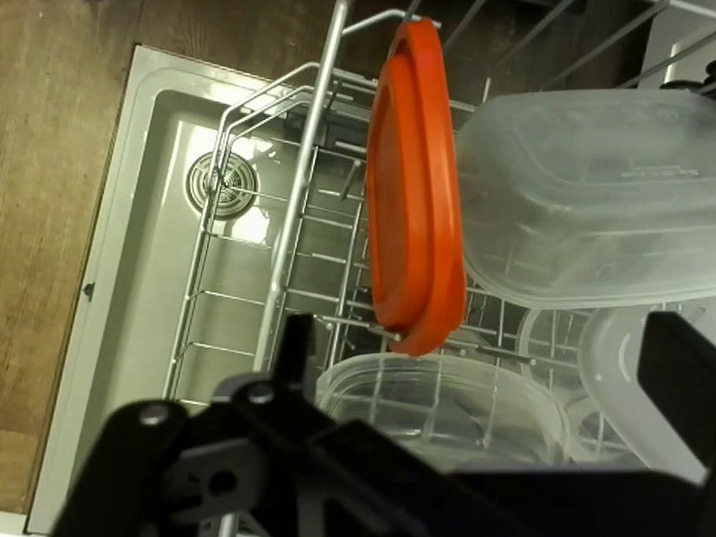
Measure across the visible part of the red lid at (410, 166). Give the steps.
True size ≈ 15.8 cm
Opposite edges: (401, 23), (423, 353)
Size in pixels = √((423 - 401)² + (353 - 23)²) = 331 px
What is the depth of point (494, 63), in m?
0.965
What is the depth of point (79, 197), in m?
0.889
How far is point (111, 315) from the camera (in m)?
0.718
